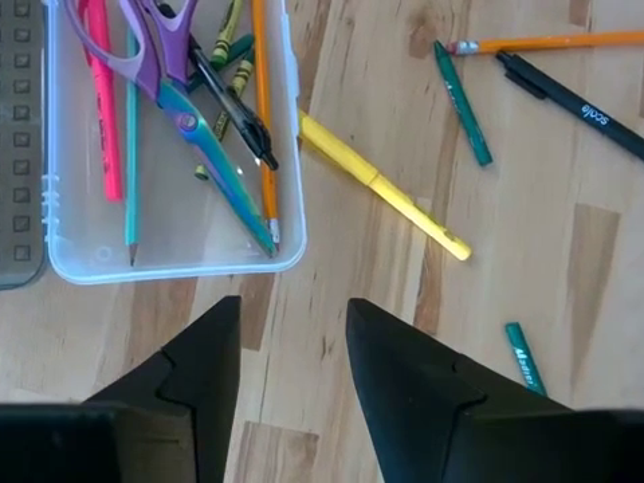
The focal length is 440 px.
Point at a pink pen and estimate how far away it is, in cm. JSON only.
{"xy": [105, 89], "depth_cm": 25.3}
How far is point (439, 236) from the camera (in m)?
0.261
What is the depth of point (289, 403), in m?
0.249
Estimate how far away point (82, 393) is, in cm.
24.2
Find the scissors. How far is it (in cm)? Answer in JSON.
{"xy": [138, 67], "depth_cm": 24.5}
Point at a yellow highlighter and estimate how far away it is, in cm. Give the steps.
Position in the image: (317, 134)
Endpoints: (299, 122), (470, 255)
Size in pixels = sqrt((470 - 299)**2 + (255 - 122)**2) = 217 px
Physical size ~ 13.0 cm
Distance from the camera = focal length * physical size / size in pixels = 440 * 13.0 / 217 = 26.4 cm
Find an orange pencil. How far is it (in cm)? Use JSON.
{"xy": [466, 47], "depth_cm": 28.3}
